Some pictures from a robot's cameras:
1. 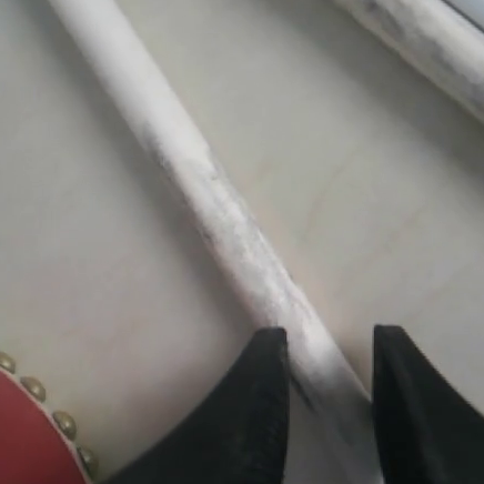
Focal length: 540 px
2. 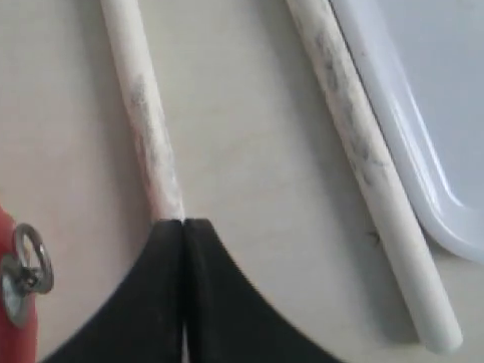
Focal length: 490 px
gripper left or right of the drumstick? left
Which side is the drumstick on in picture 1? right
